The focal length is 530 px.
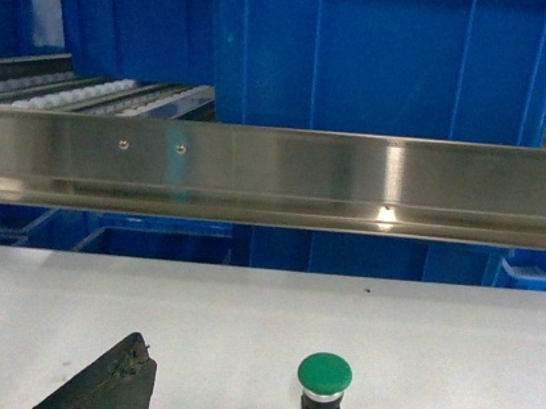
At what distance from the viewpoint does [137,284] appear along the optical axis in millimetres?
584

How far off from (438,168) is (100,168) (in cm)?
32.5

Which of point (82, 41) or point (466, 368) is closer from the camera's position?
point (466, 368)

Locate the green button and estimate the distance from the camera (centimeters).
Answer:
[323,401], 35.9 centimeters

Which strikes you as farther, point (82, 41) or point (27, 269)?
point (82, 41)

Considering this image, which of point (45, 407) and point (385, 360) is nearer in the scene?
point (45, 407)

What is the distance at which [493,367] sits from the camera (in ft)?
1.54

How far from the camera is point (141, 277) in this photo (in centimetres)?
59.4

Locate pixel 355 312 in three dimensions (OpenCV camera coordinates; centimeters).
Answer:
(8.5, 11.1, 54.0)

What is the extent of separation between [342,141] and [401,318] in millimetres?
194

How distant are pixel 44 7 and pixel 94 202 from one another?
0.75m

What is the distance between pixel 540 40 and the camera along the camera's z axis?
0.45 metres

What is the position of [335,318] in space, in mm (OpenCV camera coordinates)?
(64, 116, 531)

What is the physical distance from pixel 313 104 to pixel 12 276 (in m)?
0.38

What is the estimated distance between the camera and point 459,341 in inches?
19.78

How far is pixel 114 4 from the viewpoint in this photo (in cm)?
98.5

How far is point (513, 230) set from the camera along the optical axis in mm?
503

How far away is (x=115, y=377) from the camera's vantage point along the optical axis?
0.09 meters
